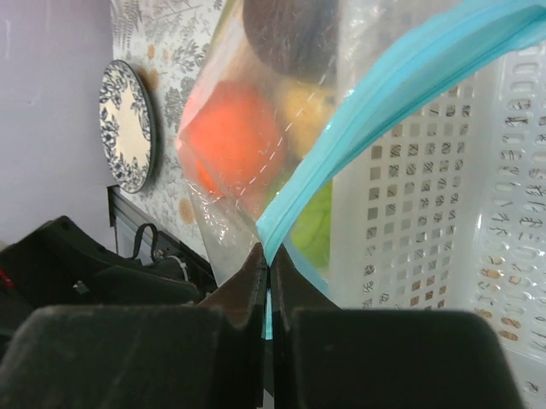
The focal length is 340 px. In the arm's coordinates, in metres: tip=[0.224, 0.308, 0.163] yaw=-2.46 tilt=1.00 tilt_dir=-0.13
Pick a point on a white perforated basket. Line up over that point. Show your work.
White perforated basket: pixel (438, 215)
Spot straight below the gripper: (327, 233)
Gap right in the picture ≈ 0.029 m
Gap up in the picture ≈ 0.004 m
Picture right, in the arm's axes = (cos(yaw), sin(yaw)) = (cos(-2.46), sin(-2.46)) = (-0.777, -0.630)
Picture up, in the arm's axes = (-sin(yaw), cos(yaw)) = (0.630, -0.777)
Move = gap right × picture right + gap up × picture up = 0.029 × (-0.777, -0.630) + 0.004 × (0.630, -0.777) = (-0.020, -0.021) m
Goal = tip + move = (0.224, 0.308) + (-0.020, -0.021) = (0.204, 0.287) m
Distance to move = √((-0.020)² + (-0.021)²) = 0.029 m
Lined up to begin with (within 0.02 m)? 0.029 ≥ 0.02, so no
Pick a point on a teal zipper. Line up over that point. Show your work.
Teal zipper: pixel (344, 138)
Spot straight below the gripper: (327, 233)
Gap right in the picture ≈ 0.028 m
Gap up in the picture ≈ 0.049 m
Picture right, in the arm's axes = (cos(yaw), sin(yaw)) = (cos(-2.46), sin(-2.46)) = (-0.777, -0.630)
Picture up, in the arm's axes = (-sin(yaw), cos(yaw)) = (0.630, -0.777)
Move = gap right × picture right + gap up × picture up = 0.028 × (-0.777, -0.630) + 0.049 × (0.630, -0.777) = (0.009, -0.056) m
Goal = tip + move = (0.224, 0.308) + (0.009, -0.056) = (0.233, 0.252) m
Distance to move = √(0.009² + (-0.056)²) = 0.057 m
Lined up to begin with (within 0.02 m)? 0.057 ≥ 0.02, so no
